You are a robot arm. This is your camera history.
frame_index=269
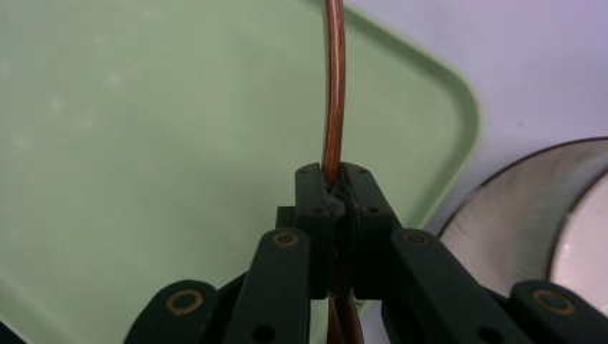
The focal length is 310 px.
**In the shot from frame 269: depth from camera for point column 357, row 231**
It's roughly 7.7 centimetres from the lens.

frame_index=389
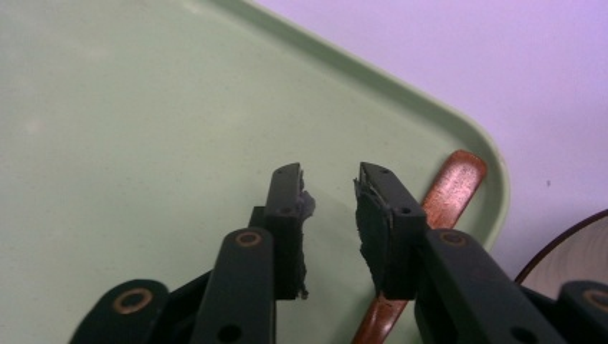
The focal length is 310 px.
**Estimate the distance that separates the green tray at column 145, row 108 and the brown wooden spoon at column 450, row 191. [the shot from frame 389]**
Somewhere around 14.6 centimetres.

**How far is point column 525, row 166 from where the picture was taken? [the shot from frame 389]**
Point column 525, row 166 sits about 14.0 centimetres away.

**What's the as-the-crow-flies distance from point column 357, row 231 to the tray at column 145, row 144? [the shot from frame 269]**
It's about 16.3 centimetres.

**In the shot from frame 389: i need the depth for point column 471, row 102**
14.9 centimetres or so.

